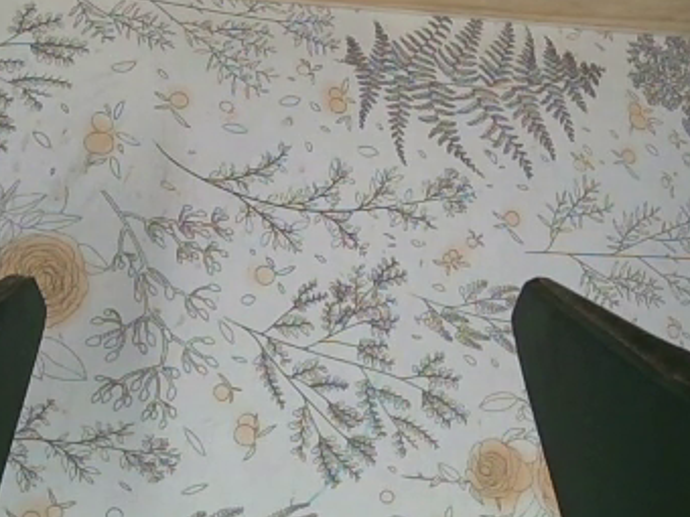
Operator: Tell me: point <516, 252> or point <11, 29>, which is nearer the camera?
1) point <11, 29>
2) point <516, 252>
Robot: 1
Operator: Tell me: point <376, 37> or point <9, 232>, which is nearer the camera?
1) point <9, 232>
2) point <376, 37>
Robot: 1
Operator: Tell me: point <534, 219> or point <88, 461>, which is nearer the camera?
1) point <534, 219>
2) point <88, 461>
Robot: 2
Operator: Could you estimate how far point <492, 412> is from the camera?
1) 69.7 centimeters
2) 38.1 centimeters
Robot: 2
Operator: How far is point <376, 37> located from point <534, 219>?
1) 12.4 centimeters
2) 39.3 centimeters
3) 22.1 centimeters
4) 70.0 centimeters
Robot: 1
